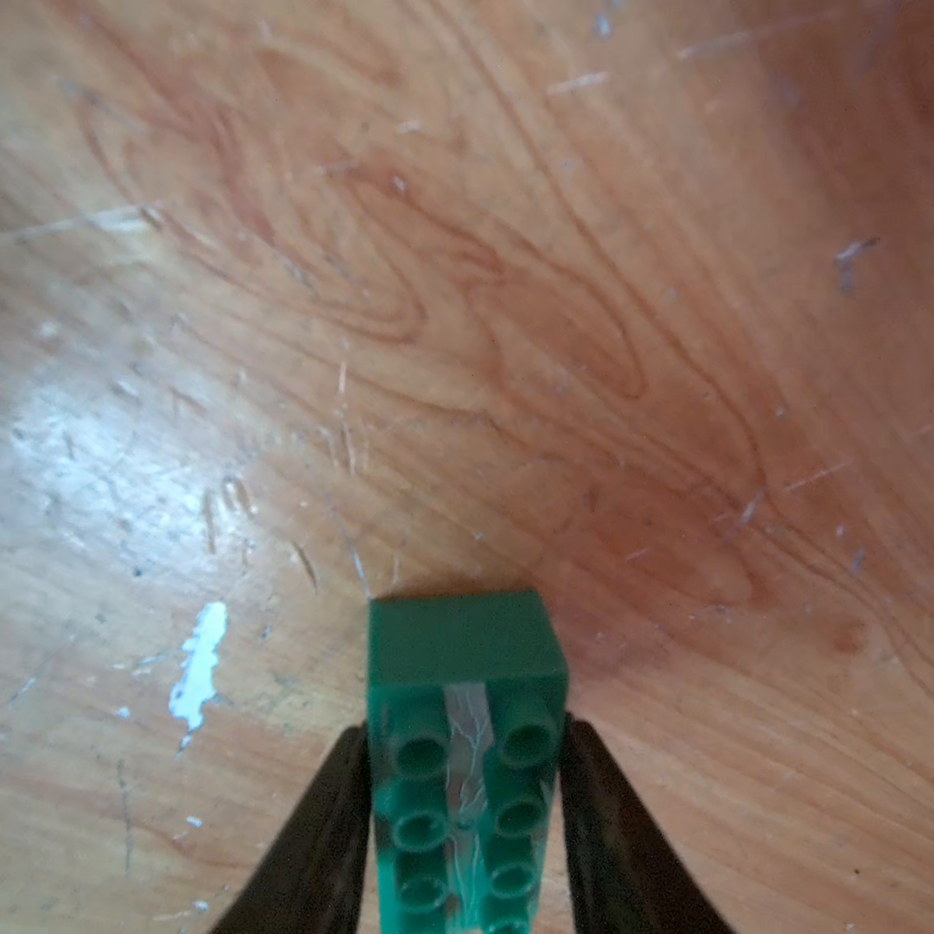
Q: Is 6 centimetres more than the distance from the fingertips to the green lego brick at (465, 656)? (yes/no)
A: Yes
